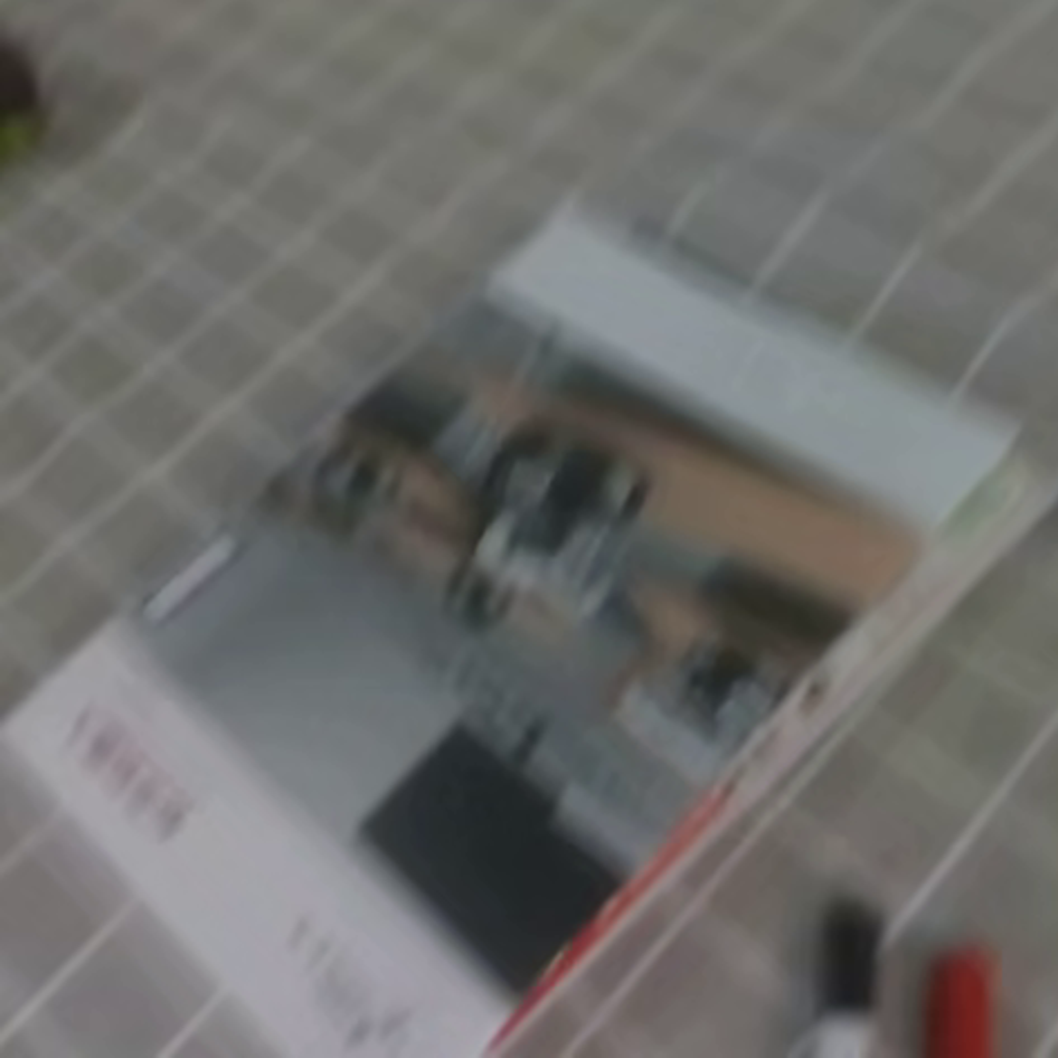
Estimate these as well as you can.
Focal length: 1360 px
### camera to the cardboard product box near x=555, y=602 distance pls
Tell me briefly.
I'd say 458 mm.

